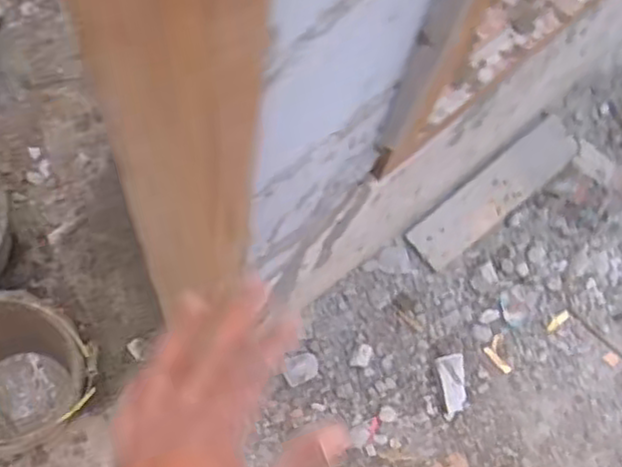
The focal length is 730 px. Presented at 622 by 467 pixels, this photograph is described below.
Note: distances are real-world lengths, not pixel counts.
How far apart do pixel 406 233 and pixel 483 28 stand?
560 millimetres

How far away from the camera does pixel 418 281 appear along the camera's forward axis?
1385mm

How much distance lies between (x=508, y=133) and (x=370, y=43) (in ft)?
2.65

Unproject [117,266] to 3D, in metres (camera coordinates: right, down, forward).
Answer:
(-0.374, 0.064, 1.383)

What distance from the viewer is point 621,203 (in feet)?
4.87

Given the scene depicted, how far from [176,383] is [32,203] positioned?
1198mm

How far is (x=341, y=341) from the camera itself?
1.33m

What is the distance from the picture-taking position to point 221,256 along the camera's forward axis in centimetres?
62.2

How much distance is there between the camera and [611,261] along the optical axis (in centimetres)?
144.7

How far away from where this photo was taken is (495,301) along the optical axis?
4.548ft

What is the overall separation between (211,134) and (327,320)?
0.92 meters

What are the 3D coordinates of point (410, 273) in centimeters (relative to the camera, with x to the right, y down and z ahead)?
(17.7, 8.0, 138.6)

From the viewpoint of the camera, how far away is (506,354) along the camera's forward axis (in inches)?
53.60

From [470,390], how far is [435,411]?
0.07m

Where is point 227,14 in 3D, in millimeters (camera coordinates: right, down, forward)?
(-41, -99, 360)

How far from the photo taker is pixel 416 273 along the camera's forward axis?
1.39 metres

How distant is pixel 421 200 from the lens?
52.09 inches
